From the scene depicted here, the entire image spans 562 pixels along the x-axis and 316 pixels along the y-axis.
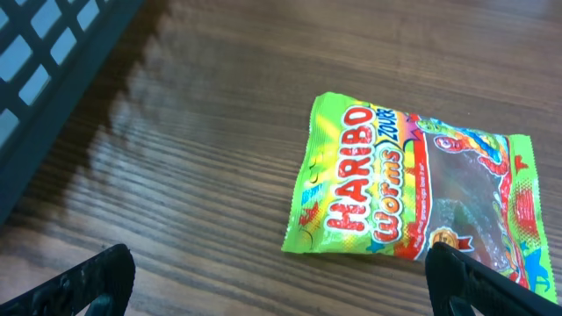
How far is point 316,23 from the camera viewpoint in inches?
12.18

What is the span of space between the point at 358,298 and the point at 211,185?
128mm

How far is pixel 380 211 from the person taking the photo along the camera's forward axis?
0.580 ft

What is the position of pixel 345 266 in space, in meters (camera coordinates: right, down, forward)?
(0.043, 0.073, 0.194)

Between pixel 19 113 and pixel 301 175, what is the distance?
0.186 m

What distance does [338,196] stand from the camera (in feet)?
0.625

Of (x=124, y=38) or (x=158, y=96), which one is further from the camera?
(x=124, y=38)

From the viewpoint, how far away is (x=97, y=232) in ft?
0.624

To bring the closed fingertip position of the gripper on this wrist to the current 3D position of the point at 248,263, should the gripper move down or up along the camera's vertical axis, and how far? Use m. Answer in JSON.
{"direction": "down", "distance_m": 0.036}

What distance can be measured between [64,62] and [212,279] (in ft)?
0.598

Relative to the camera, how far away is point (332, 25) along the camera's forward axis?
0.311 meters

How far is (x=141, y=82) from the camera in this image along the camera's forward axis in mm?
251

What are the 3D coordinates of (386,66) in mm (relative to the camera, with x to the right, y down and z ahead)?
(106, -94, 288)

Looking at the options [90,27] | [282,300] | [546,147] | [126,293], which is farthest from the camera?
[546,147]

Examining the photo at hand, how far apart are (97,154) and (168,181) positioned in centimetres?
5.9

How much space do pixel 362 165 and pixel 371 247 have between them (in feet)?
0.180

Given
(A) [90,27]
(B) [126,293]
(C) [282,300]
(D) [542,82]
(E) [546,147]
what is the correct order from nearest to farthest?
(B) [126,293], (C) [282,300], (A) [90,27], (E) [546,147], (D) [542,82]

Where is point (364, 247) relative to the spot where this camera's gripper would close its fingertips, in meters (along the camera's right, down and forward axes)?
(0.051, 0.020, 0.078)

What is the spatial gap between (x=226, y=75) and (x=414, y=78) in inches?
7.27

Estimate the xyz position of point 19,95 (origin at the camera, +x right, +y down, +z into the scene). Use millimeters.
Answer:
(-159, -38, 171)

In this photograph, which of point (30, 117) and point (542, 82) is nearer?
point (30, 117)

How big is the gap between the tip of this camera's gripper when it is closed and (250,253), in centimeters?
10.4

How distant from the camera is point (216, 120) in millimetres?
239

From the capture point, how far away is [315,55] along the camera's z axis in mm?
286

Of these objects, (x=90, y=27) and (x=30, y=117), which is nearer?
(x=30, y=117)

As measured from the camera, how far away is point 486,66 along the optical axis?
30.2 cm

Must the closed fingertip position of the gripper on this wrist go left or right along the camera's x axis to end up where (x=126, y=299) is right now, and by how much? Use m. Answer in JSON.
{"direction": "left", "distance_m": 0.049}
